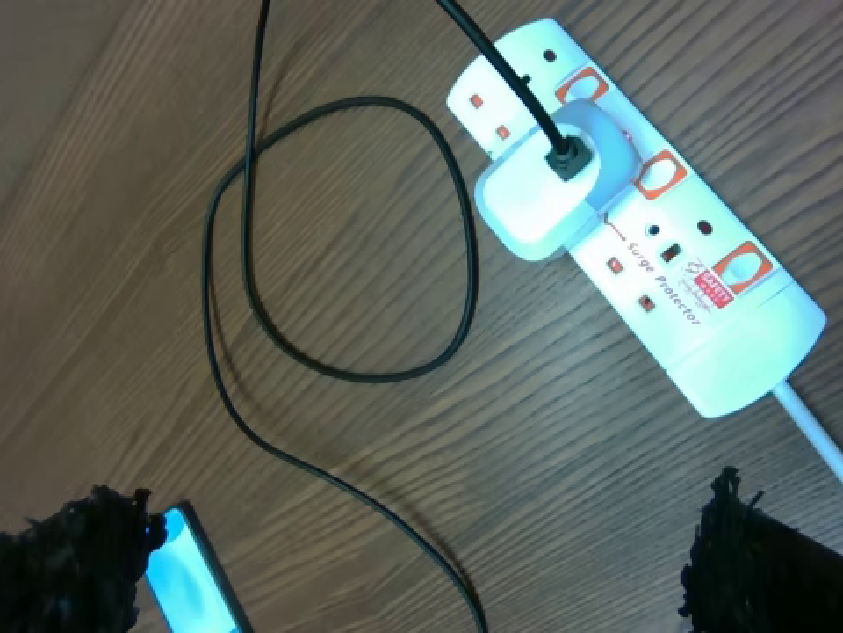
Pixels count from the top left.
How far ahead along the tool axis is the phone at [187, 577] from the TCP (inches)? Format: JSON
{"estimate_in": 9.3}
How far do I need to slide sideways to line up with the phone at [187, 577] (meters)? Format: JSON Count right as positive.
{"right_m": -0.184}
